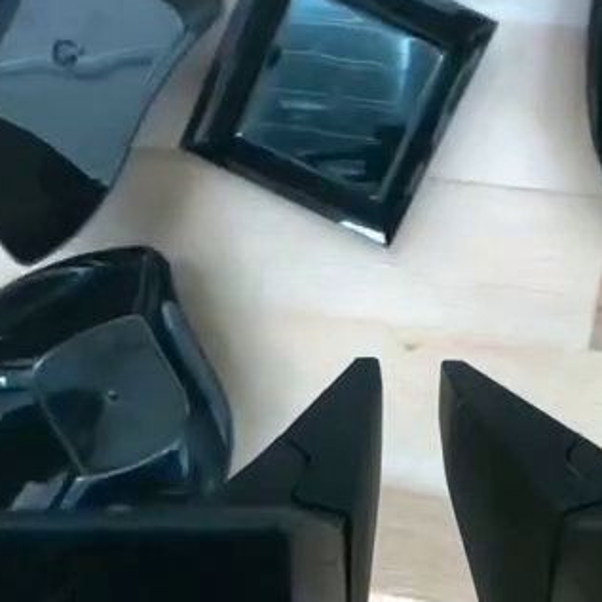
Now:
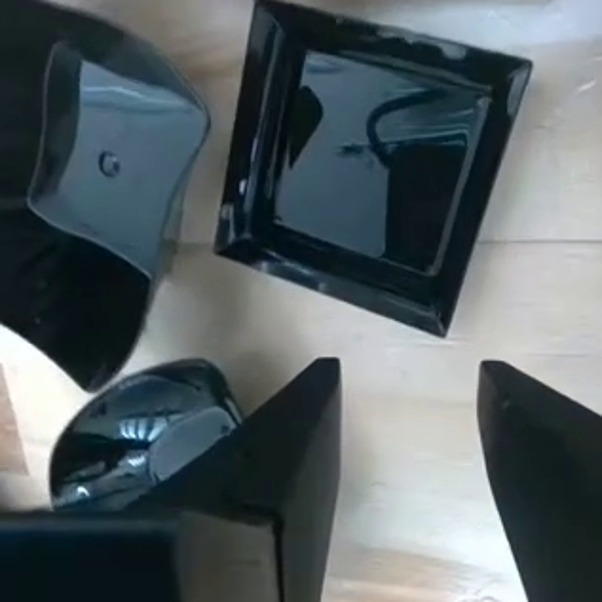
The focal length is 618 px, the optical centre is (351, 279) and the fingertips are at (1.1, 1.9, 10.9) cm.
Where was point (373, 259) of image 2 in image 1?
[326, 178]
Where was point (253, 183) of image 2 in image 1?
[225, 94]
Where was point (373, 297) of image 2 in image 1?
[324, 213]
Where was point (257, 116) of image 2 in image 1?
[244, 35]
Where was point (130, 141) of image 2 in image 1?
[93, 33]
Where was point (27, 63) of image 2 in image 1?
out of view
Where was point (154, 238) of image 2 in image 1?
[110, 130]
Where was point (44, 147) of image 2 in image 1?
out of view
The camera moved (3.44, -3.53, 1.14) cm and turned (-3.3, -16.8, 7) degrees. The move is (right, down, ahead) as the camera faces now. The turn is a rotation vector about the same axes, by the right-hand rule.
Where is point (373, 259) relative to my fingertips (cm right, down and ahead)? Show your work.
Match in image 1: (326, 178)
Lens distortion: small
With the camera's turn undone = (326, 178) rotated by (3.3, 16.8, -7) degrees = (496, 130)
Shift in y = 130 - 259 = -129 px
Pixels from centre = 130 - 279 = -149 px
Depth = (focal length * move down - pixels from centre * move ahead) / shift = (618 * (-3.53) - (-149) * 1.14) / (-129) = (-2181.54 - (-169.86)) / (-129) = -2011.68 / (-129) = 15.6 cm
Right of the camera = (x - centre x) * depth / focal length = (373 - 351) * 15.6 / 618 = 0.6 cm
Down from the camera = (y - centre y) * depth / focal length = (259 - 279) * 15.6 / 618 = -0.5 cm
Offset = (right, down, depth) - fingertips = (0.6, -0.5, 15.6) - (1.1, 1.9, 10.9) = (-0.5, -2.4, 4.7) cm
Is that point where the fingertips would close? no
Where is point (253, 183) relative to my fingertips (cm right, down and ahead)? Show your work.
Match in image 1: (225, 94)
Lens distortion: small
With the camera's turn undone = (225, 94) rotated by (3.3, 16.8, -7) degrees = (383, 65)
Shift in x = 383 - 253 = 130 px
Pixels from centre = 383 - 351 = 32 px
Depth = (focal length * move right - pixels from centre * move ahead) / shift = (618 * 3.44 - 32 * 1.14) / 130 = (2125.92 - 36.48) / 130 = 2089.44 / 130 = 16.1 cm
Right of the camera = (x - centre x) * depth / focal length = (253 - 351) * 16.1 / 618 = -2.6 cm
Down from the camera = (y - centre y) * depth / focal length = (183 - 279) * 16.1 / 618 = -2.5 cm
Offset = (right, down, depth) - fingertips = (-2.6, -2.5, 16.1) - (1.1, 1.9, 10.9) = (-3.7, -4.4, 5.2) cm
Is that point where the fingertips would close? no
